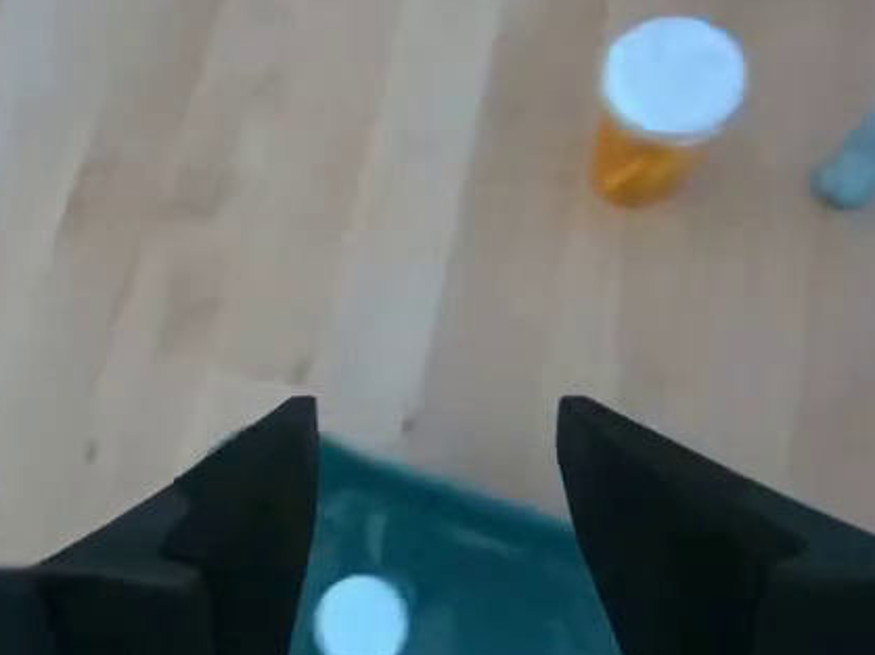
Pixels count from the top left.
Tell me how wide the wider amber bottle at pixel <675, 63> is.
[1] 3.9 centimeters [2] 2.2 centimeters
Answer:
[1] 3.9 centimeters
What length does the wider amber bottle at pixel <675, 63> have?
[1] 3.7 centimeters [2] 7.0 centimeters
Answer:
[2] 7.0 centimeters
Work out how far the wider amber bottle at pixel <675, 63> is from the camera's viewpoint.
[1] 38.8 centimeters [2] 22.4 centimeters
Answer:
[2] 22.4 centimeters
